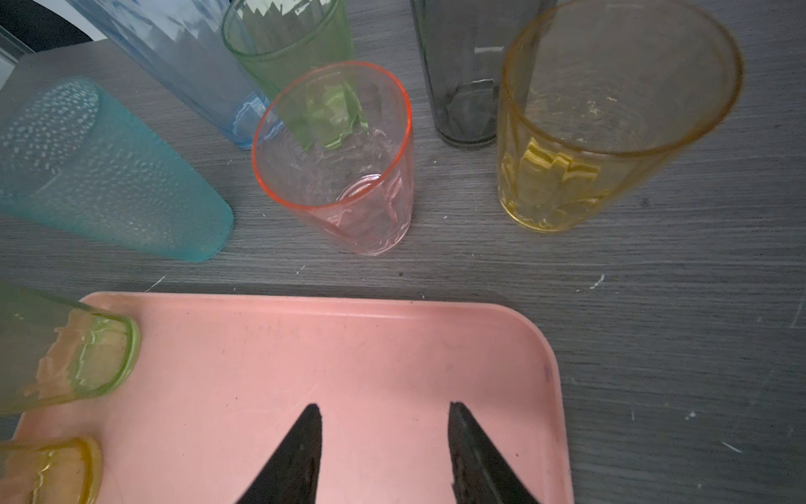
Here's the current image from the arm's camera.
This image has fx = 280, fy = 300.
Swinging the camera left or right: which one points it more away from the tall blue tumbler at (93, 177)? Right.
To slide the tall blue tumbler away from the centre of the photo, which side of it should you push on, right or left? Right.
